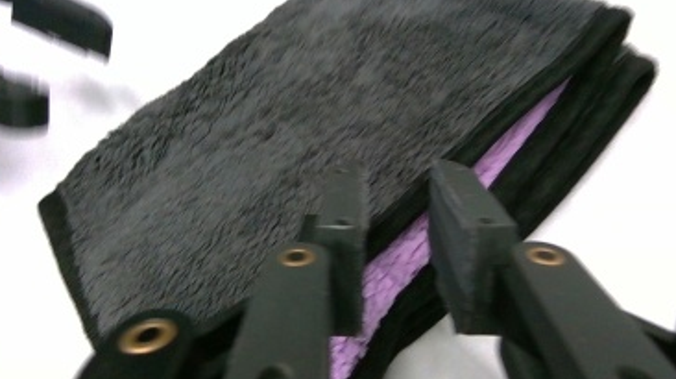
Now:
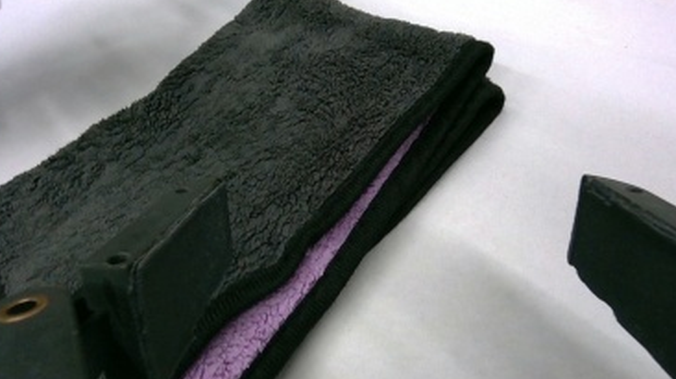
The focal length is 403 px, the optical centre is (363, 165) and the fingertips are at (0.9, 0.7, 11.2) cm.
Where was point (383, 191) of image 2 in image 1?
[500, 179]
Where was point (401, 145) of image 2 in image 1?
[521, 120]
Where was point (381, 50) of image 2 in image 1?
[481, 15]
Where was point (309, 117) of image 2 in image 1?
[401, 92]
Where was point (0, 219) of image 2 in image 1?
[74, 200]
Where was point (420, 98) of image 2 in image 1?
[541, 71]
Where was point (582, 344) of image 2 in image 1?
out of view
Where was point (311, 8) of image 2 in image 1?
out of view
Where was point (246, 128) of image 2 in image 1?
[325, 101]
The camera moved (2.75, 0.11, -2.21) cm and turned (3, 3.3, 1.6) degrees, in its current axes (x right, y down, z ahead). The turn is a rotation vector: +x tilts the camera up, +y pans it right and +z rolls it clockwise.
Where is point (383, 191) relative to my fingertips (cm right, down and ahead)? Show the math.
In image 1: (500, 179)
Lens distortion: small
Corrected for the turn = (500, 179) rotated by (-3, -3.3, -1.6) degrees = (476, 196)
Shift in x = 476 − 383 = 93 px
Pixels from centre = 476 − 363 = 113 px
Depth = (focal length × move right − pixels from centre × move ahead) / shift = (403 × 2.75 − 113 × (-2.21)) / 93 = (1108.25 − (-249.73)) / 93 = 1357.98 / 93 = 14.6 cm
Right of the camera = (x − centre x) × depth / focal length = (383 − 363) × 14.6 / 403 = 0.7 cm
Down from the camera = (y − centre y) × depth / focal length = (191 − 165) × 14.6 / 403 = 0.9 cm
From the fingertips = (right, down, depth) − fingertips = (0.7, 0.9, 14.6) − (0.9, 0.7, 11.2) = (-0.2, 0.2, 3.4) cm
Would the fingertips close on that exact spot? no
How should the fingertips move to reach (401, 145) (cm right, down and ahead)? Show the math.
In image 1: (521, 120)
Lens distortion: small
Corrected for the turn = (521, 120) rotated by (-3, -3.3, -1.6) degrees = (493, 138)
Shift in x = 493 − 401 = 92 px
Pixels from centre = 493 − 363 = 130 px
Depth = (focal length × move right − pixels from centre × move ahead) / shift = (403 × 2.75 − 130 × (-2.21)) / 92 = (1108.25 − (-287.3)) / 92 = 1395.55 / 92 = 15.2 cm
Right of the camera = (x − centre x) × depth / focal length = (401 − 363) × 15.2 / 403 = 1.4 cm
Down from the camera = (y − centre y) × depth / focal length = (145 − 165) × 15.2 / 403 = -0.8 cm
From the fingertips = (right, down, depth) − fingertips = (1.4, -0.8, 15.2) − (0.9, 0.7, 11.2) = (0.5, -1.5, 4.0) cm
Would the fingertips close on that exact spot? no
